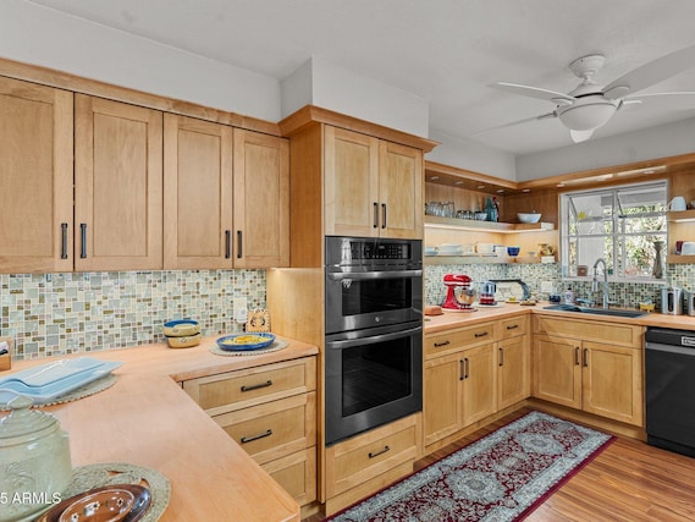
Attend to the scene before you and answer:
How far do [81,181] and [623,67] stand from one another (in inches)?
120

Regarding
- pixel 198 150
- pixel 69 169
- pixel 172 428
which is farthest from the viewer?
pixel 198 150

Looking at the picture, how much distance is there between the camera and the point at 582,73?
7.63ft

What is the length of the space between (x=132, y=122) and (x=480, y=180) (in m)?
2.96

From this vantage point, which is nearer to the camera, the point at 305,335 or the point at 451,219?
the point at 305,335

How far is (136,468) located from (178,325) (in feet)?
4.73

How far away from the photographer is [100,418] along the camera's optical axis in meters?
1.32

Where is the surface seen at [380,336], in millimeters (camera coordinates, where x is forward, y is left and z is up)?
(2521, -209, -474)

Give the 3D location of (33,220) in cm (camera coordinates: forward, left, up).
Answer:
(186, 140, 18)

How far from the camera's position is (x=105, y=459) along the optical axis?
41.5 inches

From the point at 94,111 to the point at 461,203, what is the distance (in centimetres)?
326

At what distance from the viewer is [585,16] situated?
187cm

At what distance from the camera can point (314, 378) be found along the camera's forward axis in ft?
7.59

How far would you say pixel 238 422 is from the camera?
6.61ft

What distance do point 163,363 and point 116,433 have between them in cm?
81

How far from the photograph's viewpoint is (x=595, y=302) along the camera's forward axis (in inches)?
155

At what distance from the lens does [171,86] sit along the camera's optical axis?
2.24 m

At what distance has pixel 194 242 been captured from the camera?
2.29m

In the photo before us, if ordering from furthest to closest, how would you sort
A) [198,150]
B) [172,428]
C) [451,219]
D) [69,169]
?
1. [451,219]
2. [198,150]
3. [69,169]
4. [172,428]

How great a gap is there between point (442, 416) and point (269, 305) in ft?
4.92

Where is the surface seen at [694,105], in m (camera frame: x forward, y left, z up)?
(2.10, -1.87, 0.83)

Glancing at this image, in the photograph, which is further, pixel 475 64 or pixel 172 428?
pixel 475 64
